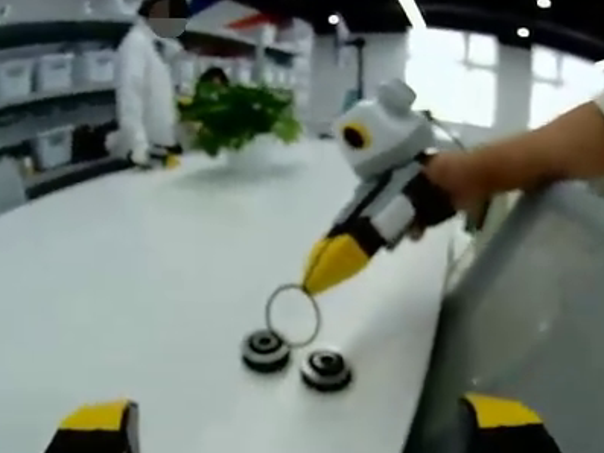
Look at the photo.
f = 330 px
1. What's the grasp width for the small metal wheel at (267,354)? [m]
0.040m
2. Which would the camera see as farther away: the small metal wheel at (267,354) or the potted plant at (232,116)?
The potted plant
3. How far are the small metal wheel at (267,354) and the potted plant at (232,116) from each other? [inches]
29.5in
